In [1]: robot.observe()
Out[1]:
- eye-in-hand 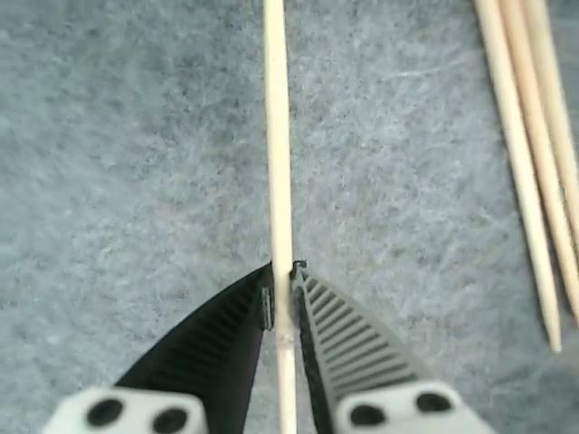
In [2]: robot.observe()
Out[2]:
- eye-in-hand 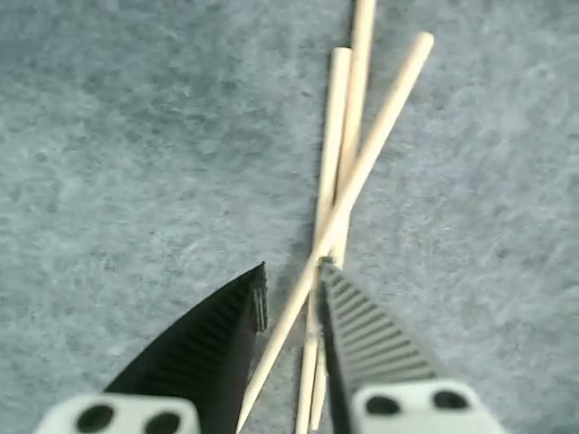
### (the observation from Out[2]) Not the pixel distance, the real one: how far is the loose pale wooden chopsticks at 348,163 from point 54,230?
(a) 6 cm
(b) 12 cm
b

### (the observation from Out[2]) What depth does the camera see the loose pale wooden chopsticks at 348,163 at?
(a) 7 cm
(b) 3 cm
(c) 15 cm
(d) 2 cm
c

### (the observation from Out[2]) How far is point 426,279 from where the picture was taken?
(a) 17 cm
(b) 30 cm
a

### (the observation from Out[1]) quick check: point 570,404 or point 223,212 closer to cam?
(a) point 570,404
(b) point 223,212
b

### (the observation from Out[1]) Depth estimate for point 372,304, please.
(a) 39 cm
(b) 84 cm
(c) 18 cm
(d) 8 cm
c

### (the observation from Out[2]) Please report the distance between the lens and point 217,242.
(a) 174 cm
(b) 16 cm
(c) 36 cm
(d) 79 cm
b

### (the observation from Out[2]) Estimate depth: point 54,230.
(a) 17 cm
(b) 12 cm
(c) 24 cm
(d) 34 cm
a

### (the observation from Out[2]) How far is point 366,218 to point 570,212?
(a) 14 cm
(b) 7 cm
b

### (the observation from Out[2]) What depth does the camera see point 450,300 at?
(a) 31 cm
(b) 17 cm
b

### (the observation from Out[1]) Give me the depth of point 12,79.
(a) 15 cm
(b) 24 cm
a

